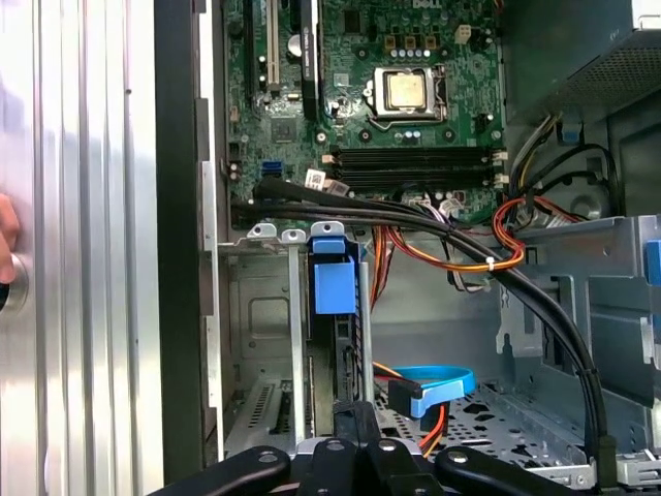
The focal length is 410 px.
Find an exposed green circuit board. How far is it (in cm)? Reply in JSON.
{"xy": [270, 129], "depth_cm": 35.5}
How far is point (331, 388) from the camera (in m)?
0.215
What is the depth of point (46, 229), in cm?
36.0
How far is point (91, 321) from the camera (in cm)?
36.0
